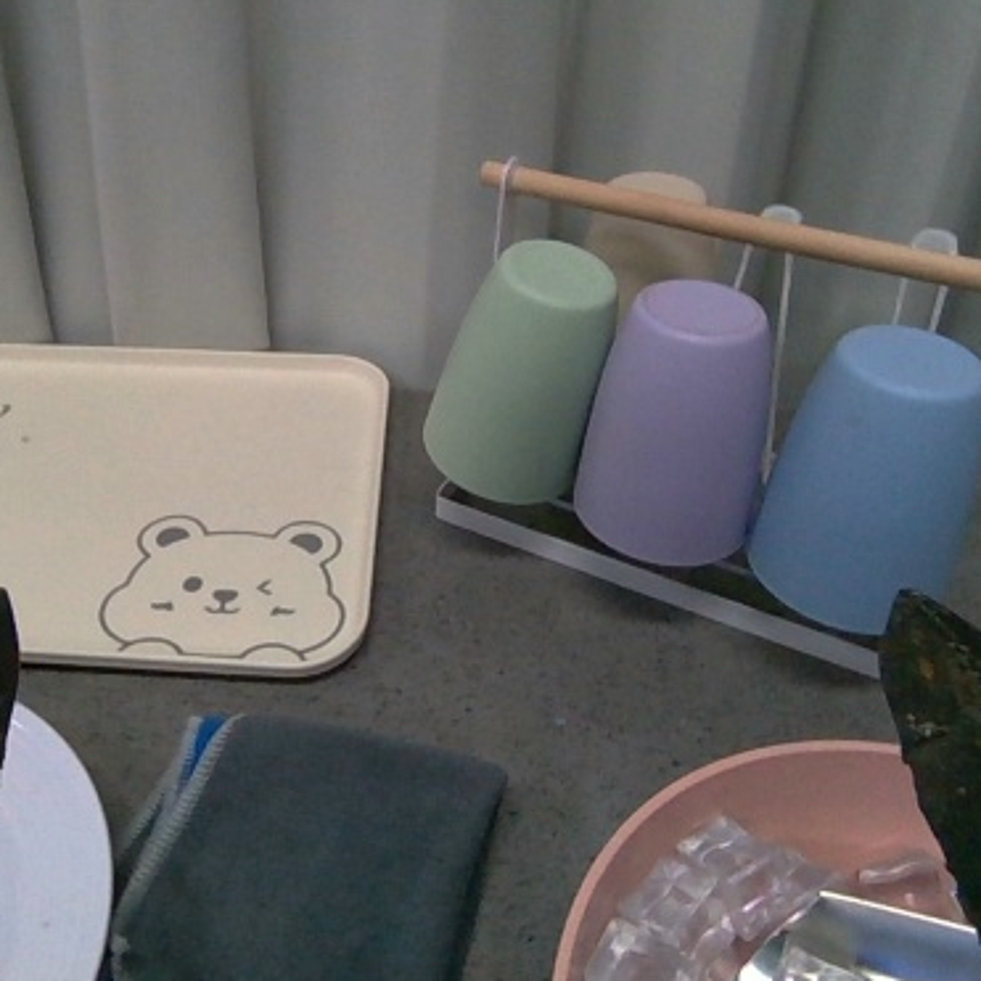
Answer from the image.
Q1. How far is the fingertip position from the grey-blue cloth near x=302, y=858 (millimeters)? No need to be exact. Use a full sentence.
A1. The gap between the jaw tips and the grey-blue cloth is about 309 millimeters.

